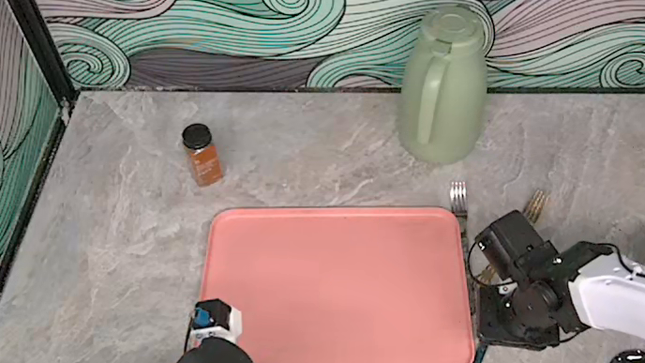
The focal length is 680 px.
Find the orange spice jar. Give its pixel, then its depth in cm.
(206, 165), 106.3 cm
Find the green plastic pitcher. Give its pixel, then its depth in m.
(444, 90), 0.977 m
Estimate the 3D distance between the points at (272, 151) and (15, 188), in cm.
41.9
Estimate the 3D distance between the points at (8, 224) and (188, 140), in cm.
33.7
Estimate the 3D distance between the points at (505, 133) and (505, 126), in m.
0.02
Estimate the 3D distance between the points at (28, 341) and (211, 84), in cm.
53.4
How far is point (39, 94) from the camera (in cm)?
120.3
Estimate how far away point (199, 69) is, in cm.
123.9
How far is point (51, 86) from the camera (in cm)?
122.8
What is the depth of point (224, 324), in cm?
70.8
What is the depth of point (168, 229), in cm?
105.0
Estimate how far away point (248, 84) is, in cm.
125.2
